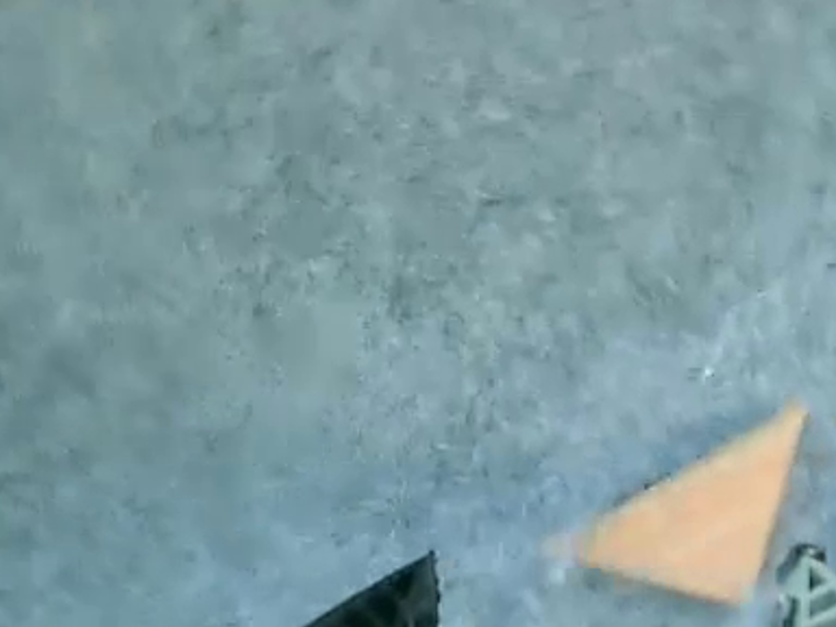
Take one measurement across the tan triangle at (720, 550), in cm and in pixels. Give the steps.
Physical size ≈ 2.4 cm
Opposite edges: (676, 475), (747, 597)
Size in pixels = √((747 − 676)² + (597 − 475)²) = 141 px
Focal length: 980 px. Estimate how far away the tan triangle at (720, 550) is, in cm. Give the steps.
Depth = focal length × physical size ÷ size in pixels = 980 × 2.4 ÷ 141 = 16.7 cm
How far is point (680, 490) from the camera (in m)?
0.169
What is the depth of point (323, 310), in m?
0.178
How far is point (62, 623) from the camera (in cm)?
19.4
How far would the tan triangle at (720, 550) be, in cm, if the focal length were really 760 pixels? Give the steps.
Depth = focal length × physical size ÷ size in pixels = 760 × 2.4 ÷ 141 = 12.9 cm
